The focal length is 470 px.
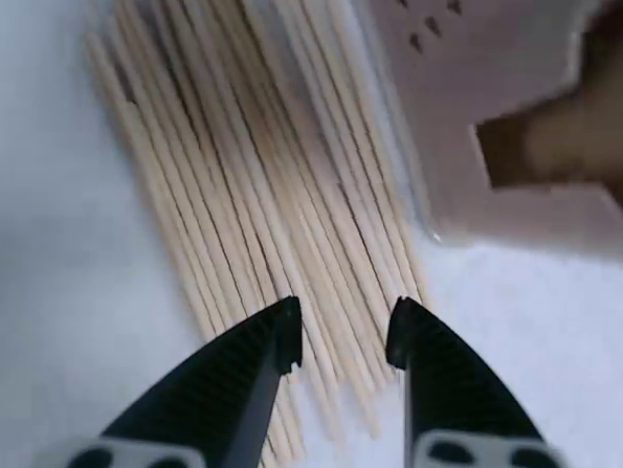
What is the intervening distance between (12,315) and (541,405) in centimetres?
24.2

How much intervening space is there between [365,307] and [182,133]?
106 mm

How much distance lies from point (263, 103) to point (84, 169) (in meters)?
0.075

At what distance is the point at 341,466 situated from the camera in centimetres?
21.6

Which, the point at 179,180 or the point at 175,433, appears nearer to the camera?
the point at 175,433

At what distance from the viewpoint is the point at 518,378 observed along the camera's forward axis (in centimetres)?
23.1

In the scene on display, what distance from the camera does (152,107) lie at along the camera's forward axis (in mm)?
190

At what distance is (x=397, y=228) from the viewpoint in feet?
0.695

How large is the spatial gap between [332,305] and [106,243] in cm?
9.5

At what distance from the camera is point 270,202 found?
0.668 feet

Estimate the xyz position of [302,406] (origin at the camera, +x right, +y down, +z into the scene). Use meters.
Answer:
(-0.004, 0.077, 0.210)

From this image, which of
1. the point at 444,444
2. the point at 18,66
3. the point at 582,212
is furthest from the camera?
the point at 18,66

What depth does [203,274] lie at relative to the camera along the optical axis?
199 millimetres

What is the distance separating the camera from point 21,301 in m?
0.185

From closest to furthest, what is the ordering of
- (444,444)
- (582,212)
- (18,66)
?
1. (444,444)
2. (582,212)
3. (18,66)

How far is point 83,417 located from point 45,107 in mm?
122

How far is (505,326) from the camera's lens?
22.8 cm

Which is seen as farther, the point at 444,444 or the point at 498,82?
the point at 498,82

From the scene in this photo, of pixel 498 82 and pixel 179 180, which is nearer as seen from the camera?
pixel 498 82

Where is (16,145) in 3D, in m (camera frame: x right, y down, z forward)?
(-0.112, -0.034, 0.183)

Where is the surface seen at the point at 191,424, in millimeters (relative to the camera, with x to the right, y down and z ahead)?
(-21, 33, 84)

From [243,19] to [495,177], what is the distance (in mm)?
119

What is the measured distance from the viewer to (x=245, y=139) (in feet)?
0.655
